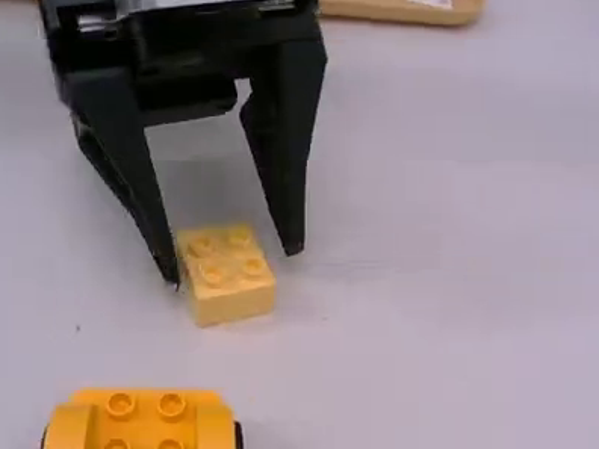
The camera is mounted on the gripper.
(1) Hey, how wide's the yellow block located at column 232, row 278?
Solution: approximately 1.2 in
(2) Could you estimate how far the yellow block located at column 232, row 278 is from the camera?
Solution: approximately 9.2 in
